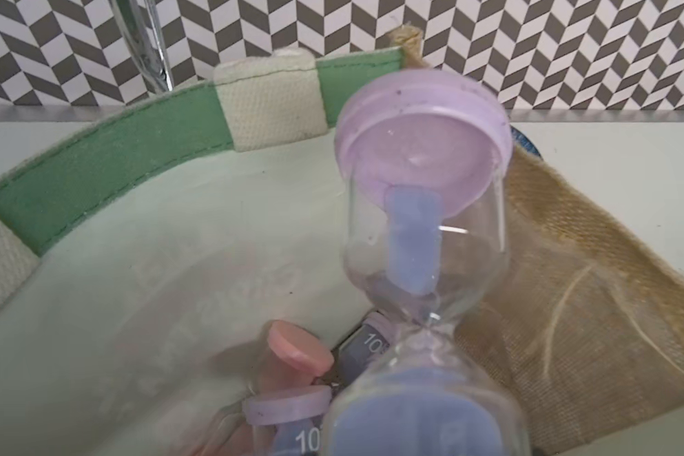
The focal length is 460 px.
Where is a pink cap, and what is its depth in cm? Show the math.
Location: (294, 345)
Endpoints: (268, 331), (330, 367)
Size in the image = √((330 − 268)² + (367 − 331)²) = 72 px
Physical size ≈ 4.3 cm
Distance from the camera = focal length × physical size ÷ size in the image = 460 × 4.3 ÷ 72 = 27.5 cm
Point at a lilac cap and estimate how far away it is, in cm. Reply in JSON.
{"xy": [303, 403], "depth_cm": 22.6}
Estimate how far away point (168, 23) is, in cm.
43.4
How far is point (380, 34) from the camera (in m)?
0.470
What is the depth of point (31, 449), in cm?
18.3
